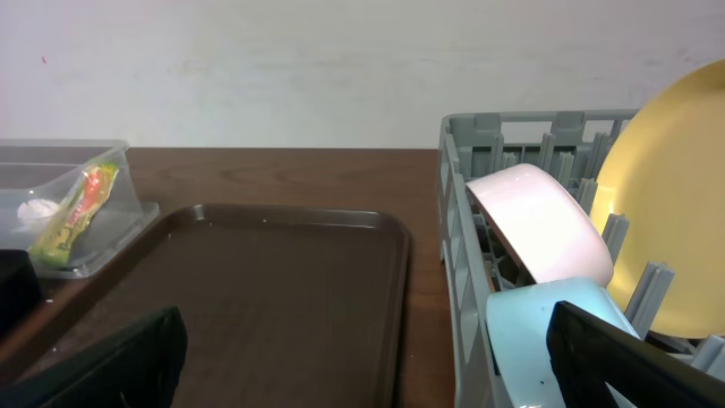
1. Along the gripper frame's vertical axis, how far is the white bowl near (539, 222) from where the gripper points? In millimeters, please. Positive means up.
-33
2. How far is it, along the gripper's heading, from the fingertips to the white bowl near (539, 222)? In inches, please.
5.0
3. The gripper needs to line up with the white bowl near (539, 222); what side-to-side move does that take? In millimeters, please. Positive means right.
+110
